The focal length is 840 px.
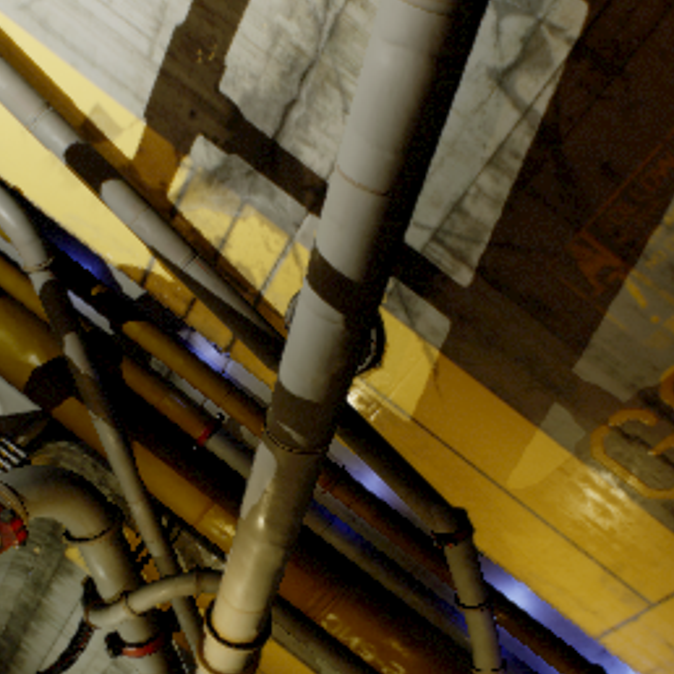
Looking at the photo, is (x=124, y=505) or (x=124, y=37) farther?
(x=124, y=505)

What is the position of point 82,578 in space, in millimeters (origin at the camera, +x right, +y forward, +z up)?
(-3201, 9898, -3041)

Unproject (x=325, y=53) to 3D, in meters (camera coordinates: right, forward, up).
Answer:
(-0.11, 5.77, 1.78)

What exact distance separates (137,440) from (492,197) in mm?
4190

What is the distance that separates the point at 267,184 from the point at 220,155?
418mm

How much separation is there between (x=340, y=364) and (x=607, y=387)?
198 centimetres

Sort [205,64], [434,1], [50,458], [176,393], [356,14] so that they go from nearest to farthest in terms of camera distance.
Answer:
[434,1]
[356,14]
[205,64]
[176,393]
[50,458]

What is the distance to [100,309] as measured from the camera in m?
7.67

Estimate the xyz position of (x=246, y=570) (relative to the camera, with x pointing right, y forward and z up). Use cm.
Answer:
(-75, 662, -194)

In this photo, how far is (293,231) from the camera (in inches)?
254

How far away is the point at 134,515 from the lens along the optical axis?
8210 mm

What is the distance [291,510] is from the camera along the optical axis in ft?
20.3

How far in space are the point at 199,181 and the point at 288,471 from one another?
234 cm

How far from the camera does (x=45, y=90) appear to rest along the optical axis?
676 cm

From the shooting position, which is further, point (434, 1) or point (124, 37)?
point (124, 37)

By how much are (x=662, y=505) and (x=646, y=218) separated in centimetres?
219

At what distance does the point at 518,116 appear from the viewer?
18.0 feet

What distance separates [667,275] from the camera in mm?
5553

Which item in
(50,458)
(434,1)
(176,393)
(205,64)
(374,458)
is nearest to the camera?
(434,1)

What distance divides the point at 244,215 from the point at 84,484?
333 cm

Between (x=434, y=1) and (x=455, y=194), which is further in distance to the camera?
(x=455, y=194)

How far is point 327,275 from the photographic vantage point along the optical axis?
16.6ft

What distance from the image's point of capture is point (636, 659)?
23.1ft
